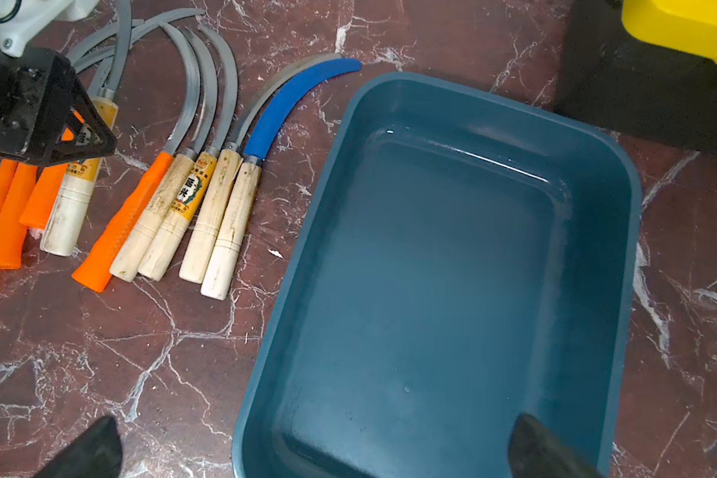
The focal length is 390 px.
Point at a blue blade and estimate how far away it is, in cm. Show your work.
Location: (293, 92)
Edges: (244, 149), (342, 58)
Size in the image = sqrt((342 - 244)^2 + (149 - 58)^2) = 134 px
True size: about 14.8 cm
Distance = focal length * true size / size in the image = 390 * 14.8 / 134 = 43.1 cm
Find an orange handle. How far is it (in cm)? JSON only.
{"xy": [92, 274], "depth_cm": 37.0}
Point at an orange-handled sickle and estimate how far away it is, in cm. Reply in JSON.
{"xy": [4, 253], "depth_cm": 37.7}
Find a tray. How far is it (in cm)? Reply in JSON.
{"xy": [450, 315], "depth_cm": 36.0}
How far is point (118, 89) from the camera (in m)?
0.447
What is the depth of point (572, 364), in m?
0.319
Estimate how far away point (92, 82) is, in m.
0.446
